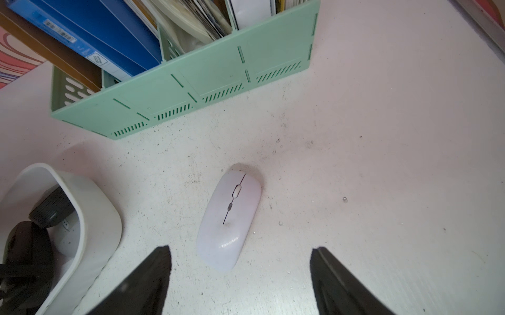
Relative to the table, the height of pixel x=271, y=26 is 0.08 metres.
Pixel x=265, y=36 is 0.08 metres above the table.
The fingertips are 0.13 metres off the table.
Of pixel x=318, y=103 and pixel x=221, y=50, pixel x=318, y=103 is lower.
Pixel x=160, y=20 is 0.09 metres above the table.
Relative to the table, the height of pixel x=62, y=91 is 0.08 metres.
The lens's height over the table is 0.23 metres.
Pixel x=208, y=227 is 0.02 metres above the table.
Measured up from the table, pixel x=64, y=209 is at 0.06 metres.
